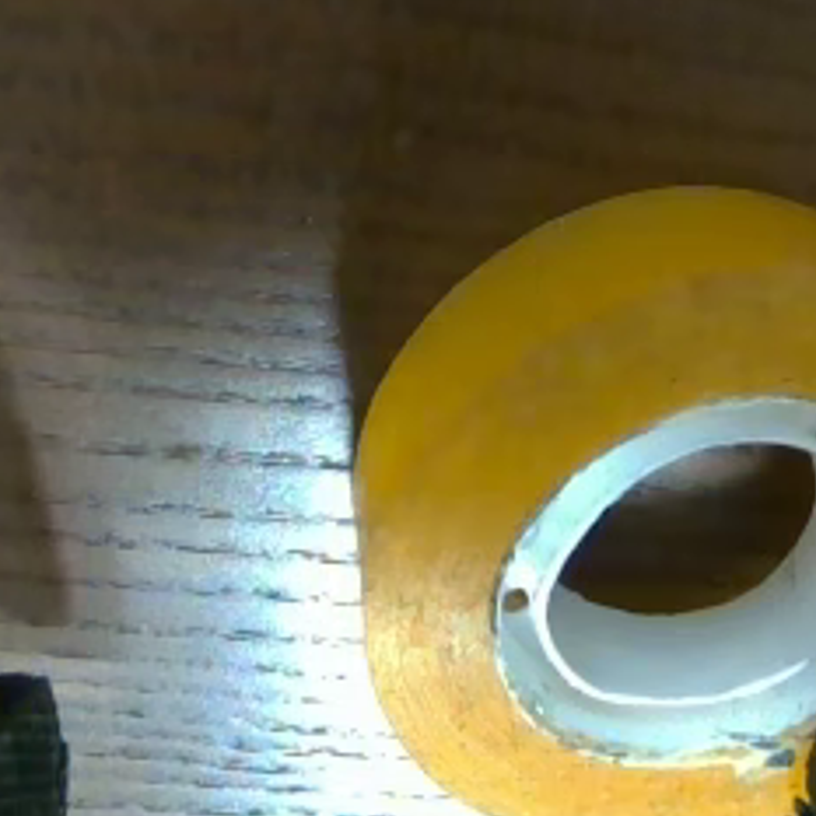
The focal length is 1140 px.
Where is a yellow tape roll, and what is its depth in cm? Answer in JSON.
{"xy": [460, 464], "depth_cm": 8.3}
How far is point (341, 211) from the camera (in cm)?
9.2
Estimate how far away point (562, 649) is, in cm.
9.2
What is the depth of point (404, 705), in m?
0.091
